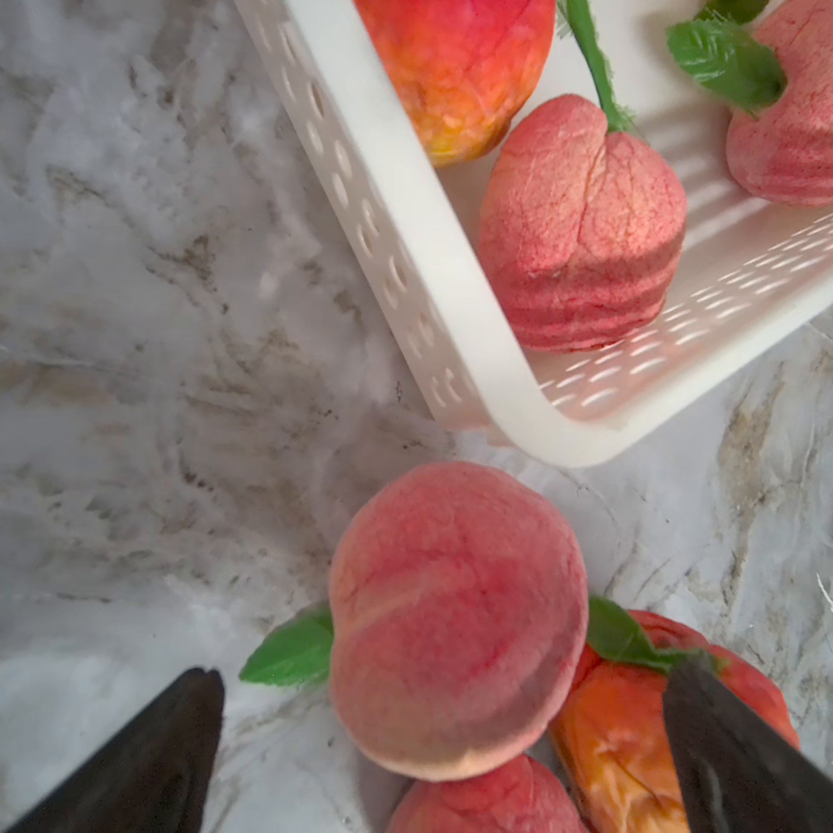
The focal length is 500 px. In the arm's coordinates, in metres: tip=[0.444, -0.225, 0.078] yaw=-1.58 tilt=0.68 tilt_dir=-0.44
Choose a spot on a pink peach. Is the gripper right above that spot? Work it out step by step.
Pink peach: at (456, 616)
Where the gripper would land: (444, 691)
Gap right in the image ≈ 0.001 m
Gap up in the image ≈ 0.013 m
Image right, in the arm's axes = (cos(yaw), sin(yaw)) = (cos(-1.58), sin(-1.58)) = (-0.009, -1.000)
Image up, in the arm's axes = (-sin(yaw), cos(yaw)) = (1.000, -0.009)
Move = gap right × image right + gap up × image up = 0.001 × (-0.009, -1.000) + 0.013 × (1.000, -0.009) = (0.013, -0.001) m
Goal = tip + move = (0.444, -0.225) + (0.013, -0.001) = (0.457, -0.226) m
Length of the move = √(0.013² + (-0.001)²) = 0.013 m
Lined up (within 0.02 m)? 0.013 < 0.02, so yes
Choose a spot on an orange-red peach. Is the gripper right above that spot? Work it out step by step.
Orange-red peach: at (608, 745)
Where the gripper would land: (444, 691)
Gap right in the image ≈ 0.049 m
Gap up in the image ≈ -0.025 m
Image right, in the arm's axes = (cos(yaw), sin(yaw)) = (cos(-1.58), sin(-1.58)) = (-0.009, -1.000)
Image up, in the arm's axes = (-sin(yaw), cos(yaw)) = (1.000, -0.009)
Move = gap right × image right + gap up × image up = 0.049 × (-0.009, -1.000) + (-0.025) × (1.000, -0.009) = (-0.025, -0.049) m
Goal = tip + move = (0.444, -0.225) + (-0.025, -0.049) = (0.419, -0.274) m
Length of the move = √((-0.025)² + (-0.049)²) = 0.055 m
Lined up (within 0.02 m)? 0.055 ≥ 0.02, so no
